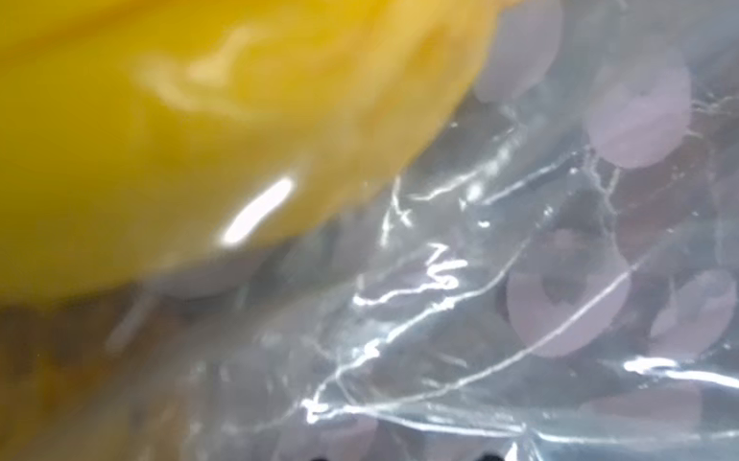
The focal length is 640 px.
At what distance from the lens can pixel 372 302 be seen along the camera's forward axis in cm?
12.6

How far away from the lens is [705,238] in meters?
0.145

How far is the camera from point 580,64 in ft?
0.386

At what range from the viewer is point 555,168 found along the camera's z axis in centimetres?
12.6

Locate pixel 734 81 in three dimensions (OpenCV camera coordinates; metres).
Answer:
(0.078, -0.030, 0.130)

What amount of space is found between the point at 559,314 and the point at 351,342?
46 mm

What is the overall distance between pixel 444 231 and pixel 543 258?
0.078 ft

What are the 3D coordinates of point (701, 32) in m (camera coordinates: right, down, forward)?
(0.067, -0.038, 0.123)

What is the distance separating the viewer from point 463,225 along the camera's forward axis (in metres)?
0.125

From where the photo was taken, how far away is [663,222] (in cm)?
14.0

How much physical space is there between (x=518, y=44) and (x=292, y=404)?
7.6 cm

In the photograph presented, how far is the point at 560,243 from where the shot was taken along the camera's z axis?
5.25 inches

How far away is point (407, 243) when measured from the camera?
0.123m

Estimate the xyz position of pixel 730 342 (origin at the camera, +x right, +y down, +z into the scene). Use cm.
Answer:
(8.9, 2.5, 16.1)

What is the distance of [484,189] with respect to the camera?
123mm

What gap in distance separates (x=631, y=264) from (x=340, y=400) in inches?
2.67

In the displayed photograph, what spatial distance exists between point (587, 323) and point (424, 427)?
0.041 m
